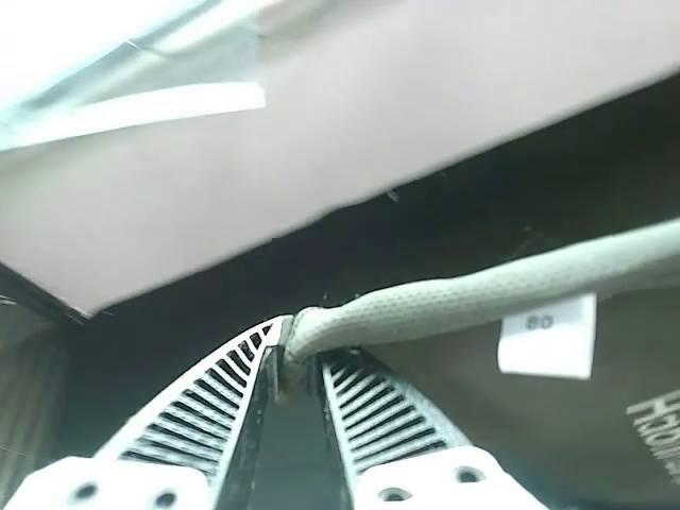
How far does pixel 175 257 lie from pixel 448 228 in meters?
0.379

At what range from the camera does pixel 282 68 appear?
51.3cm

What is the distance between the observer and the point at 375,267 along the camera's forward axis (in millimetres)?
661

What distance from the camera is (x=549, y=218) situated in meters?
0.568

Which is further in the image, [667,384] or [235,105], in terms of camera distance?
[235,105]

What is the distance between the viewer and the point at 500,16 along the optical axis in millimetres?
502

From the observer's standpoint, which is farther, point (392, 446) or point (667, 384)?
point (667, 384)

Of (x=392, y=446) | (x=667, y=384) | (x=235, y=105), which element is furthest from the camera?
(x=235, y=105)

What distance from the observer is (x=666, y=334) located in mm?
408

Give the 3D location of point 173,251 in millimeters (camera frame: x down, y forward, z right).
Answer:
(1, 662, -228)

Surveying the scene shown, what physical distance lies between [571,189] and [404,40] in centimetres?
26.7

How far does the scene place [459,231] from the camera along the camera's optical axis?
63.0 cm

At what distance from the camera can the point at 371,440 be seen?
8.7cm

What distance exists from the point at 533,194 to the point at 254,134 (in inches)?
13.94

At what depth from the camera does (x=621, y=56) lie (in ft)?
1.732

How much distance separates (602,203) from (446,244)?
0.600 feet

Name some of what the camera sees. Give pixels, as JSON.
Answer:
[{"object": "white tag", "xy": [544, 335]}]

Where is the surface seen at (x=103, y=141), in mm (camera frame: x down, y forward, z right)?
(-121, 539, -263)
